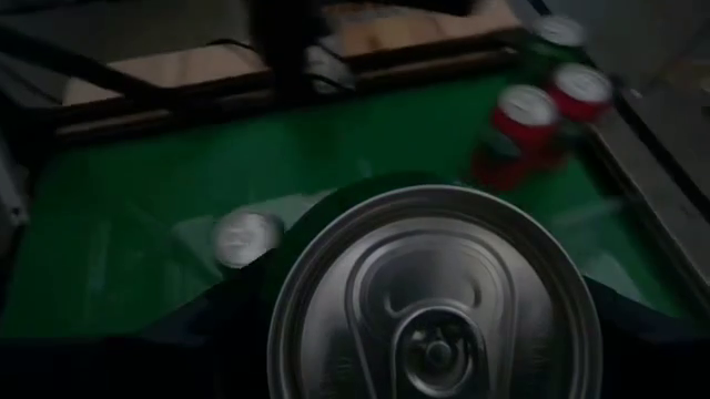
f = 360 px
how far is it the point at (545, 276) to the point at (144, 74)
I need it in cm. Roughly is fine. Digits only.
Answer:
68
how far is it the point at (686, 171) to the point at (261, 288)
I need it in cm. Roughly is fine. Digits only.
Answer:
62
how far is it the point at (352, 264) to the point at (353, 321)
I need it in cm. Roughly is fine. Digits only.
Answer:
1
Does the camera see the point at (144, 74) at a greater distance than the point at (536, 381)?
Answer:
yes
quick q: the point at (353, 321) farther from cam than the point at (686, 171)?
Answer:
no
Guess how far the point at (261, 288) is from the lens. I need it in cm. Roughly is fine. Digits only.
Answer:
8
